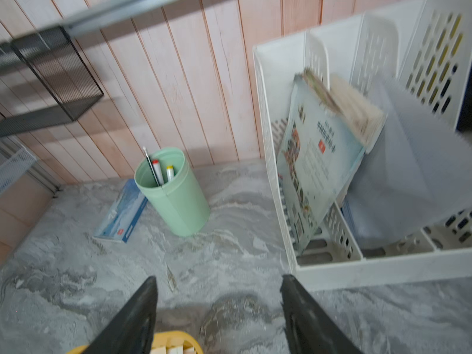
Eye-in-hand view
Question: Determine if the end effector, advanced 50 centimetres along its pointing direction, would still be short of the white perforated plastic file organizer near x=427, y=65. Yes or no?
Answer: no

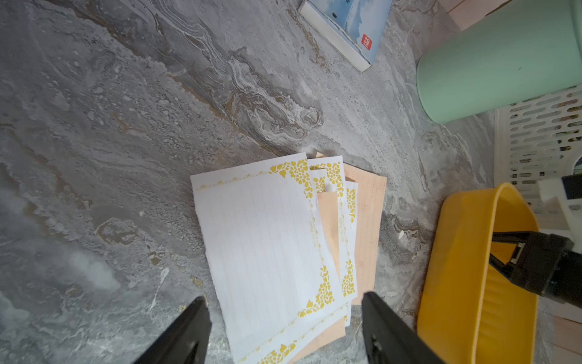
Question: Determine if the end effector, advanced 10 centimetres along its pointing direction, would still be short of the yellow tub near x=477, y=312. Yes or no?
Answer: no

